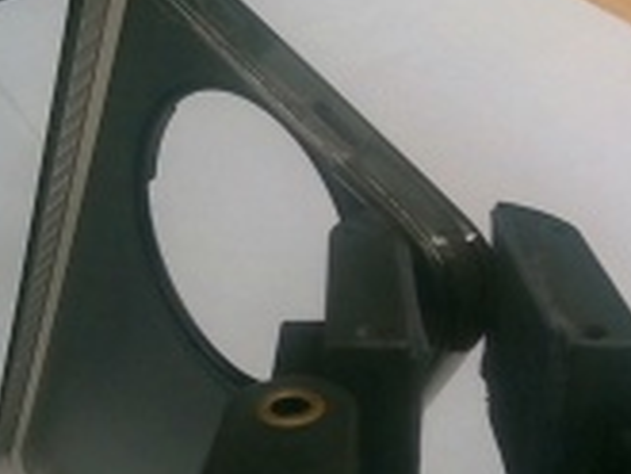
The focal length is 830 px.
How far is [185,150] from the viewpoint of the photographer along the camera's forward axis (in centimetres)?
43.1

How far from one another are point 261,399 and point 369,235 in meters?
0.032

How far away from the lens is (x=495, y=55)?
45.6 centimetres

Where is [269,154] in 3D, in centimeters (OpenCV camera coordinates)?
(-2.2, -4.1, 42.2)

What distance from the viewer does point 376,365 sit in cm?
7.7

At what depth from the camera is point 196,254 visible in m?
0.383

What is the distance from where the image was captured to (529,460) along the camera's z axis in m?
0.081

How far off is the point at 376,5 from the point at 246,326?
23.9 cm

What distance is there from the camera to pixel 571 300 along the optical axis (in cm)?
8.1

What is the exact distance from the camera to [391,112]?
1.421 ft

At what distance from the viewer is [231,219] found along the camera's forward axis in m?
0.395

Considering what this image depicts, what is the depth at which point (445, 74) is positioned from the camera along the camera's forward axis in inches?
17.68

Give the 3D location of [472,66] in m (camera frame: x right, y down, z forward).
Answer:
(0.086, -0.093, 0.452)

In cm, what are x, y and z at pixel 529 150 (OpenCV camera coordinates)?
(10.6, -4.2, 40.4)
